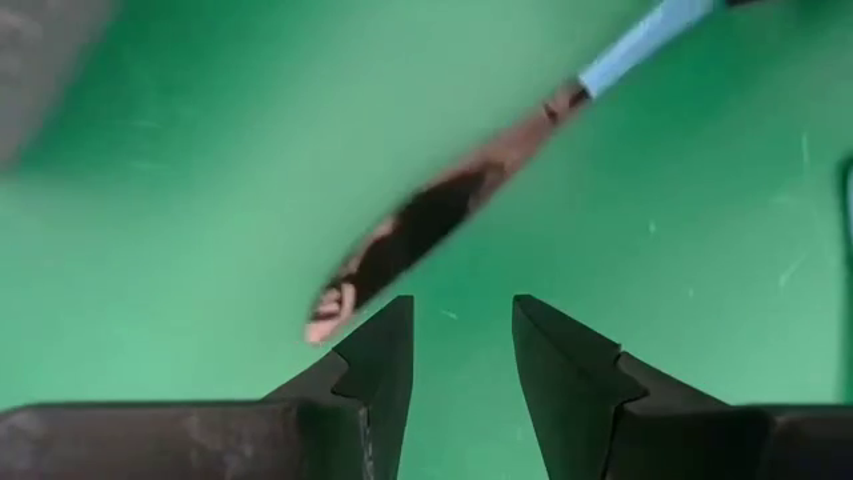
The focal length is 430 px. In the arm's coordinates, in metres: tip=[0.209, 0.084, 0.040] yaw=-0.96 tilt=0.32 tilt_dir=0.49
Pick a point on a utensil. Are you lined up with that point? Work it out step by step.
Utensil: pixel (440, 220)
Spot straight below the gripper: (455, 295)
Gap right in the image ≈ -0.005 m
Gap up in the image ≈ 0.026 m
Image right, in the arm's axes = (cos(yaw), sin(yaw)) = (cos(-0.96), sin(-0.96)) = (0.574, -0.819)
Image up, in the arm's axes = (-sin(yaw), cos(yaw)) = (0.819, 0.574)
Move = gap right * image right + gap up * image up = -0.005 * (0.574, -0.819) + 0.026 * (0.819, 0.574) = (0.018, 0.019) m
Goal = tip + move = (0.209, 0.084) + (0.018, 0.019) = (0.227, 0.103) m
Distance to move = sqrt(0.018^2 + 0.019^2) = 0.026 m
Lined up (within 0.02 m)? 0.026 >= 0.02, so no
